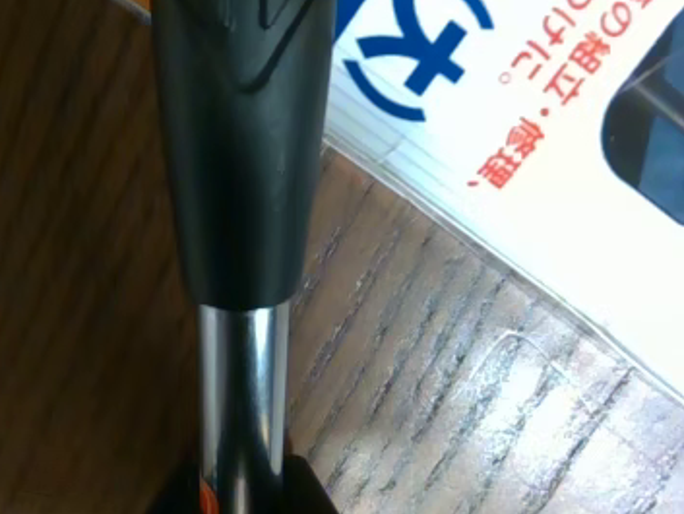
### The hammer at (237, 163): more than 10 centimeters from the lens or not?
nope

### Checking: how far is the spot at (431, 489) from my camera right now? Tell me briefly.
9.9 centimeters from the camera.

### Give the depth of the spot at (22, 336) relative to the camera. Tell me briefly.
8.4 centimeters from the camera.

### Work out how far the spot at (82, 136) is from the camera's viewpoint. Tell me briefly.
8.0 centimeters from the camera.

